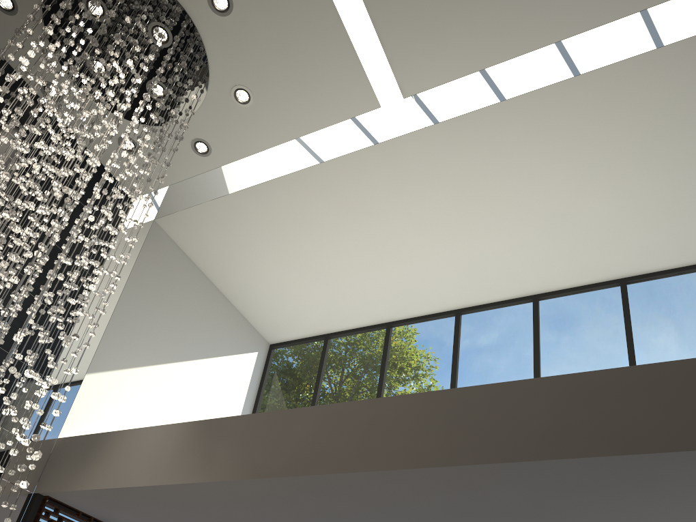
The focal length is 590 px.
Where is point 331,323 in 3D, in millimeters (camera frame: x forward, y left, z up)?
(7422, 202, -777)

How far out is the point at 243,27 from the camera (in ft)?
16.3

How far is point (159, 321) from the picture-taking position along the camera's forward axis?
622 centimetres

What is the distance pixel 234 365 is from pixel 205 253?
138 centimetres

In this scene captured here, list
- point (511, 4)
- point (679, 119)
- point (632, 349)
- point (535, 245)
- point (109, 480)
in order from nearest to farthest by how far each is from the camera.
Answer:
1. point (109, 480)
2. point (511, 4)
3. point (679, 119)
4. point (632, 349)
5. point (535, 245)

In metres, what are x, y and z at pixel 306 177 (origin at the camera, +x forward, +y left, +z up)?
(5.86, 0.39, 0.76)

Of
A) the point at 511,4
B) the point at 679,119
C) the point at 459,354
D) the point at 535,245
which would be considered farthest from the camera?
the point at 459,354

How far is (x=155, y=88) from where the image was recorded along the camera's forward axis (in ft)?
17.2

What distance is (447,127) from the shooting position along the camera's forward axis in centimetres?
528

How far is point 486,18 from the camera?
15.2ft

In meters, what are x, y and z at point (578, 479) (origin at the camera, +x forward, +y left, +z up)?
(2.89, -1.20, -1.11)

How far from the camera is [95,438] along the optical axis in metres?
4.54

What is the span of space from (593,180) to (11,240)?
4.92m

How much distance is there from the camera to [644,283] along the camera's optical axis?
602 centimetres

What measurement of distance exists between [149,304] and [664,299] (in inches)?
203

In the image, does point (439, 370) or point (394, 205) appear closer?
point (394, 205)

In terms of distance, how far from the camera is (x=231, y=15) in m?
4.91

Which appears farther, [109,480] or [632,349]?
[632,349]

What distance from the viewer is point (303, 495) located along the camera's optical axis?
362cm

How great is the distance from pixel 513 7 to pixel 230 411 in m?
4.86

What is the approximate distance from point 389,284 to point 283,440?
335 centimetres

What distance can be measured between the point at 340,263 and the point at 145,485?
11.1 ft

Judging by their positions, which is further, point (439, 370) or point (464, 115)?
point (439, 370)
